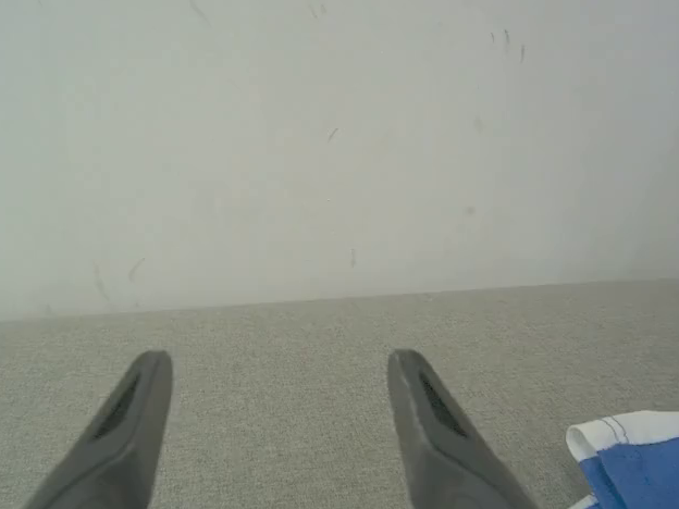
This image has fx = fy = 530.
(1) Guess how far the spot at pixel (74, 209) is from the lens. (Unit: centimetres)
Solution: 51
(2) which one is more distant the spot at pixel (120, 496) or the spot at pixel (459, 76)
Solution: spot at pixel (459, 76)
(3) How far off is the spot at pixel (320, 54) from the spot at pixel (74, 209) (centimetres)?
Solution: 27
